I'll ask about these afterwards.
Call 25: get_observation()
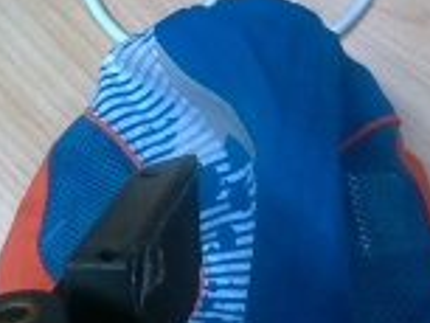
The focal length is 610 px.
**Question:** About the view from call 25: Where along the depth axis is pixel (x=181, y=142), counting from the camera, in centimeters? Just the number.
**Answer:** 20.1

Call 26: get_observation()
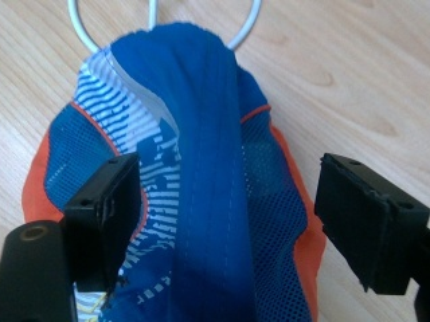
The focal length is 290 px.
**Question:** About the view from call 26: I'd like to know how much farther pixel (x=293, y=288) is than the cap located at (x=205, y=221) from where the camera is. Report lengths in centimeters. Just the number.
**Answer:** 4.5

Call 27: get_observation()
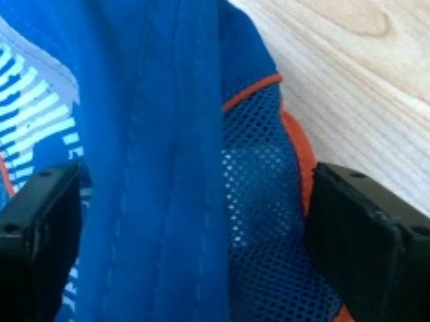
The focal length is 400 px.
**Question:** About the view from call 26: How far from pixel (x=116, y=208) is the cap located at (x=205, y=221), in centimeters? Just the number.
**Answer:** 2.5

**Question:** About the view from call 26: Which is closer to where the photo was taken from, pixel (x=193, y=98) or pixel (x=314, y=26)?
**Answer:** pixel (x=193, y=98)

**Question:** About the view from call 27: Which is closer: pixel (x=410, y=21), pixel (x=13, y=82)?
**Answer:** pixel (x=13, y=82)

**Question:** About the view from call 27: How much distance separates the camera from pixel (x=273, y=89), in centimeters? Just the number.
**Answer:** 10.0

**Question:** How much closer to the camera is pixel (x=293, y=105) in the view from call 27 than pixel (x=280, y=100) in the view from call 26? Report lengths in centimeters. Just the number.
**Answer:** 4.0

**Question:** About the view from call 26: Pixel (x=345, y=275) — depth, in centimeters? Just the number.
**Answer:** 17.8

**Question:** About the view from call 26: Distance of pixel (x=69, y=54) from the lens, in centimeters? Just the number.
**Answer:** 19.9

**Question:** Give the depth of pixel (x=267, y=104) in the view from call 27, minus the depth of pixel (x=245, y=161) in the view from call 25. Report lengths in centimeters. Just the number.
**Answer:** -8.4

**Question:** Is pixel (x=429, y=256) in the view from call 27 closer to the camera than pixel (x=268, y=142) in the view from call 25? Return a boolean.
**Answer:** true

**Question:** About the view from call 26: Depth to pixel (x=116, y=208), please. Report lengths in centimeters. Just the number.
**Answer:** 7.8

